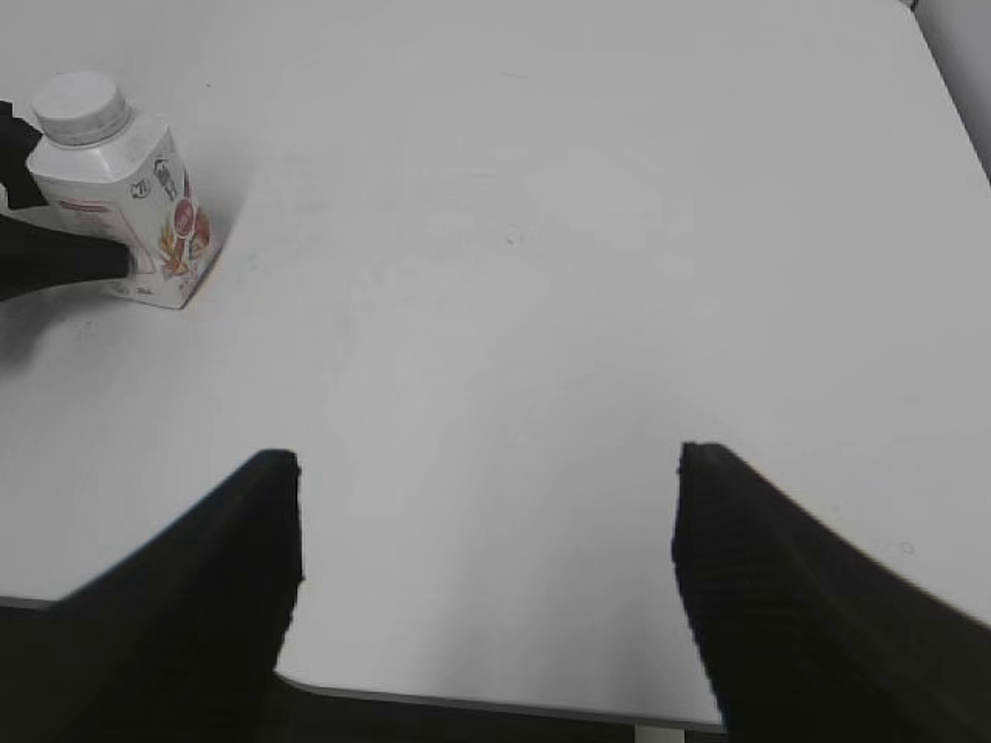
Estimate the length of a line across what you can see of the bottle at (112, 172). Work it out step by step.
Real span ≈ 13.0 cm
Endpoints: (55, 80), (189, 296)
Span in pixels = √((189 - 55)² + (296 - 80)²) = 254 px
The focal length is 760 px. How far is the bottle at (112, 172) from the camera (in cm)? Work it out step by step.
Distance from the camera = focal length × real span / span in pixels = 760 × 13.0 / 254 = 38.9 cm
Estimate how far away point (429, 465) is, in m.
0.388
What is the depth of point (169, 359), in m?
0.423
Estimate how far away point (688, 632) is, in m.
0.343
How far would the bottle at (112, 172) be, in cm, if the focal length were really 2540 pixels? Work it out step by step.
Distance from the camera = focal length × real span / span in pixels = 2540 × 13.0 / 254 = 130.0 cm
